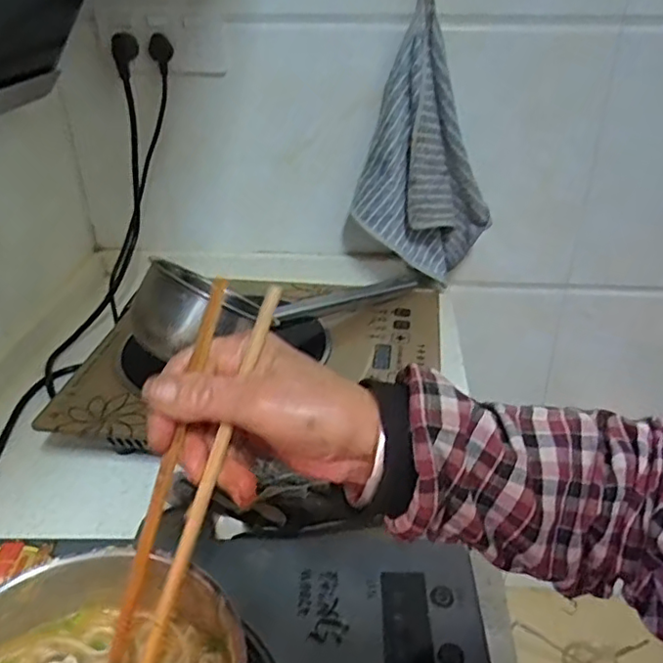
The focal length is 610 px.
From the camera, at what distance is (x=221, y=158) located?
0.98 meters

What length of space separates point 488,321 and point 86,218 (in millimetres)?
720

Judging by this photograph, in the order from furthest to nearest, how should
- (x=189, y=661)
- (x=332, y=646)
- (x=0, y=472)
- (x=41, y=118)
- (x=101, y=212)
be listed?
(x=101, y=212) → (x=41, y=118) → (x=0, y=472) → (x=332, y=646) → (x=189, y=661)

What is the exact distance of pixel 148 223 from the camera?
1.05 meters

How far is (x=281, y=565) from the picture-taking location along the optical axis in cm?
46.2

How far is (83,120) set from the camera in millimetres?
958

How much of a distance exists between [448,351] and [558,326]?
380 millimetres

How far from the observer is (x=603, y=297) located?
3.456 feet

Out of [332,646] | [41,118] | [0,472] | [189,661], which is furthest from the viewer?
[41,118]

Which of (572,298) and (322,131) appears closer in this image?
(322,131)

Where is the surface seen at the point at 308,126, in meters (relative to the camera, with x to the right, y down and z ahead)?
(-0.035, -0.314, 0.939)

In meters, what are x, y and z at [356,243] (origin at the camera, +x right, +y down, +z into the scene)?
(0.041, -0.146, 1.006)

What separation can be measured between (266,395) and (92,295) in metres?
0.87

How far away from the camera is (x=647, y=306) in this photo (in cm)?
105.6

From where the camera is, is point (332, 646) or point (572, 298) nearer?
point (332, 646)

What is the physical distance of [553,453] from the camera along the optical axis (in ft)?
1.07

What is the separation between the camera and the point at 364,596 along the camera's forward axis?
442 mm

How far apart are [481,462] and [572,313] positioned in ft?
2.78

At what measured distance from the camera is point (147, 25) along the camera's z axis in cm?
87.8

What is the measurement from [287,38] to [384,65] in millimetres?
151

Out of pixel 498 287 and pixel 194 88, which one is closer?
pixel 194 88

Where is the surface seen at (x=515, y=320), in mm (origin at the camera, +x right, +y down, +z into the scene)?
(333, -20, 1094)

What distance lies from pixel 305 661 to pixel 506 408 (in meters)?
0.22
